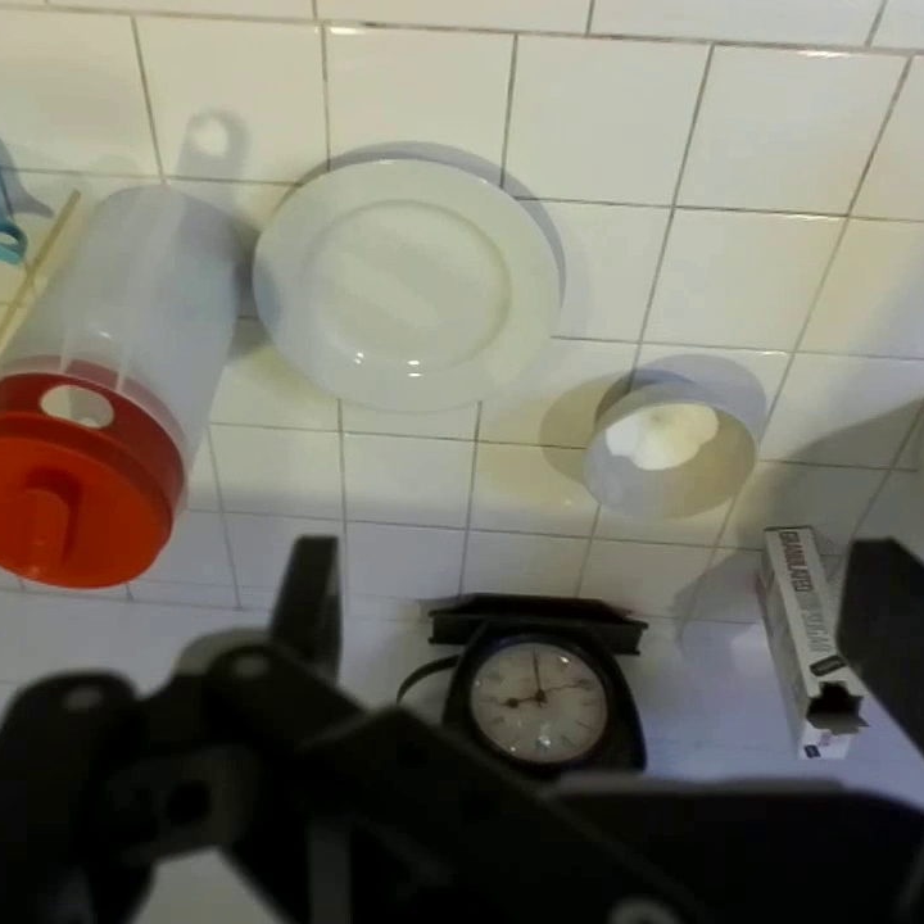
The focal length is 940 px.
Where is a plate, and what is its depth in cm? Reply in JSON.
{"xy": [402, 267], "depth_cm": 64.5}
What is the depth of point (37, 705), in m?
0.104
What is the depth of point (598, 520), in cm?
83.6
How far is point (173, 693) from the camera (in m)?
0.116
